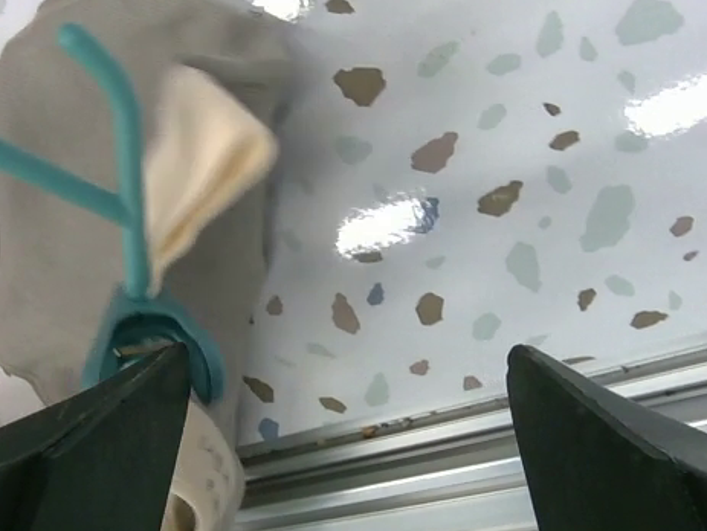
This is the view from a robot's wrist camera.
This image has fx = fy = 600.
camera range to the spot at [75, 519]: 0.09 m.
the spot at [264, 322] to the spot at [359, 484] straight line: 0.10 m.
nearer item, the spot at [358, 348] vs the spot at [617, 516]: The spot at [617, 516].
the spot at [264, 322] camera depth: 0.29 m.
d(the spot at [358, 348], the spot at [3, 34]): 0.21 m.
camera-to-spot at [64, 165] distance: 0.27 m.
